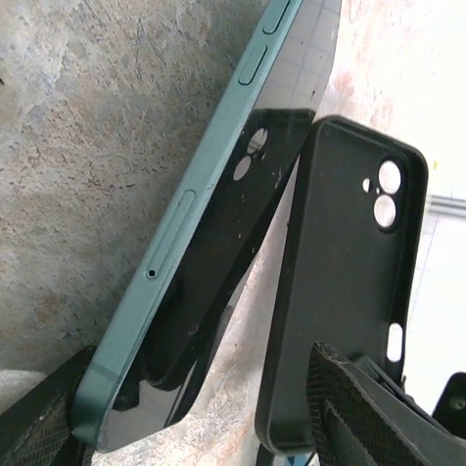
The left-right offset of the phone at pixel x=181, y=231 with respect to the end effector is 0.005 m to the left.
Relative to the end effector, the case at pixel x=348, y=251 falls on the right.
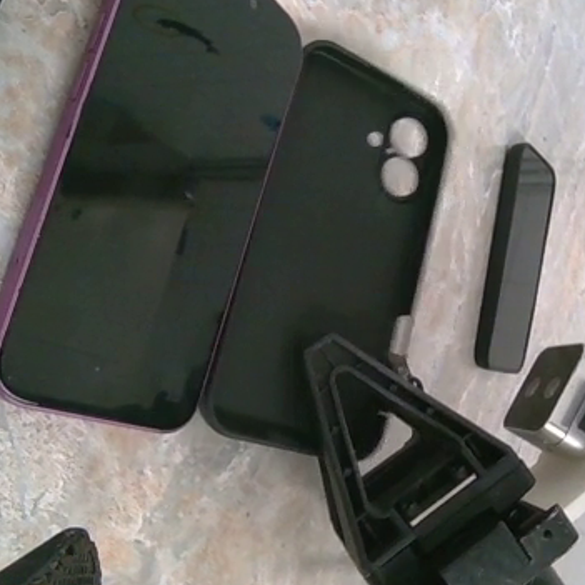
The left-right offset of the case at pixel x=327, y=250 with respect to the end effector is 0.008 m to the left.
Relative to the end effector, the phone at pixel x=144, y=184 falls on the left.
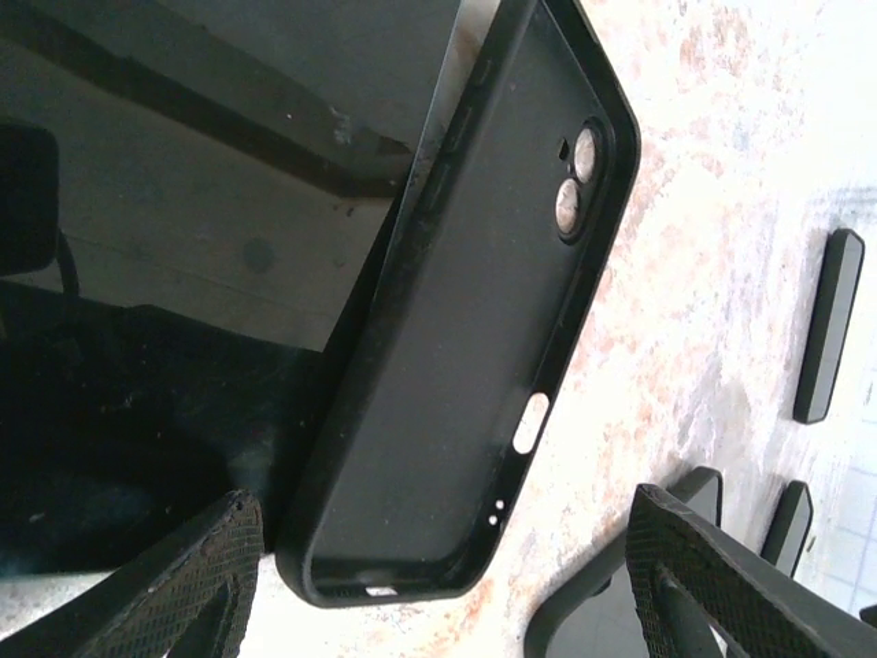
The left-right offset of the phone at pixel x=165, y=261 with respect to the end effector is 0.043 m to the left.
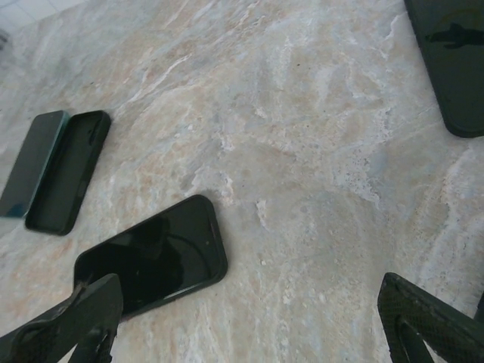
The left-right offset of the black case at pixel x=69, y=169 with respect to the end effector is 0.209 m to the left.
